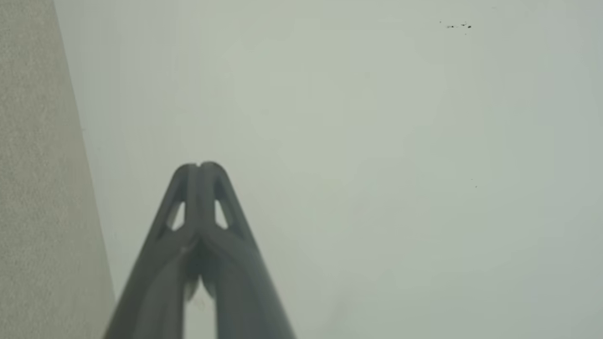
Q: Need depth of the spot at pixel x=571, y=255 from the camera.
A: about 89.5 cm
Q: As seen in the photo, which lies farther from the camera: the spot at pixel x=389, y=163 or the spot at pixel x=584, y=330?
A: the spot at pixel x=584, y=330
Q: Which is closer: the spot at pixel x=29, y=109, the spot at pixel x=322, y=149?
A: the spot at pixel x=29, y=109
Q: Find the distance between the spot at pixel x=248, y=110 and the camera.
A: about 64.2 cm
Q: Find the distance between the spot at pixel x=131, y=142 and the camera.
A: about 63.9 cm
